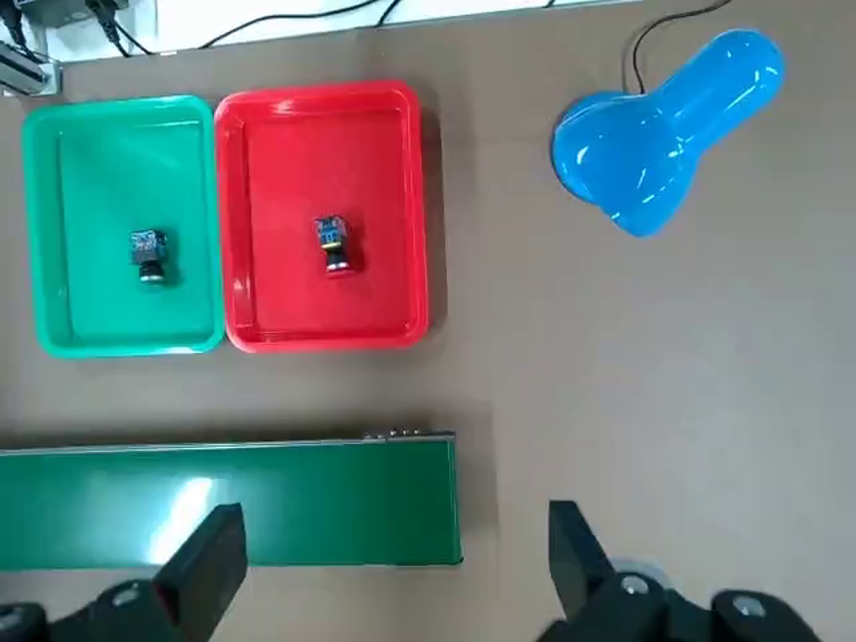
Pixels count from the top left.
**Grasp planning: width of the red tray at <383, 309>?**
26.3 centimetres.

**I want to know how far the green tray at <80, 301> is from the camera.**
71.1 centimetres.

